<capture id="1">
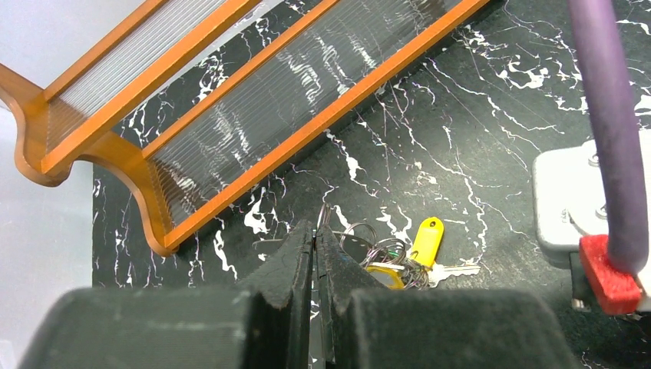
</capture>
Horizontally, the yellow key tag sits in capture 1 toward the right.
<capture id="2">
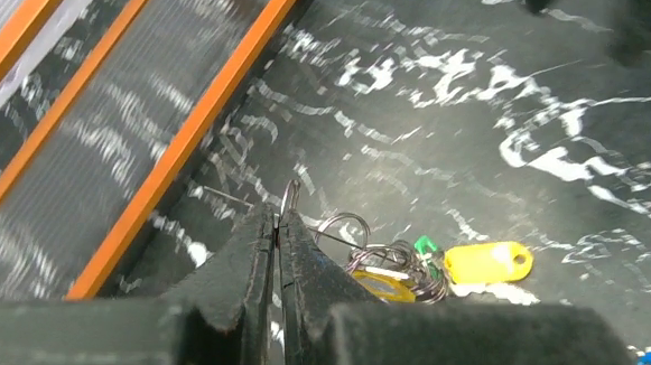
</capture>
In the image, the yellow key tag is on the right.
